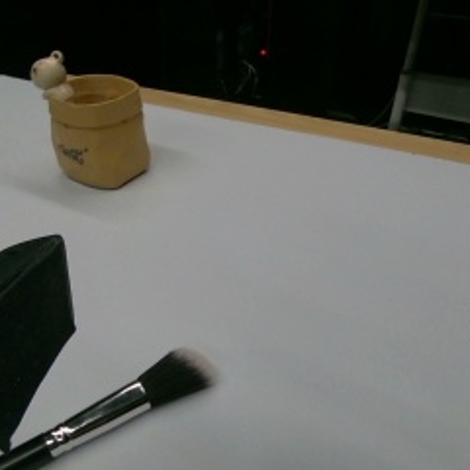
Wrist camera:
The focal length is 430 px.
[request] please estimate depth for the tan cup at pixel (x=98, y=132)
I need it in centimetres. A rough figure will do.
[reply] About 33 centimetres
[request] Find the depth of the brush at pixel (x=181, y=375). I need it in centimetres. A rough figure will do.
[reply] About 21 centimetres
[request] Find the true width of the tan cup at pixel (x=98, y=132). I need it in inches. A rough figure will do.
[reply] About 3 inches
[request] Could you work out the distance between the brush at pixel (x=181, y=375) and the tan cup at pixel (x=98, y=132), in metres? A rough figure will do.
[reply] About 0.21 metres
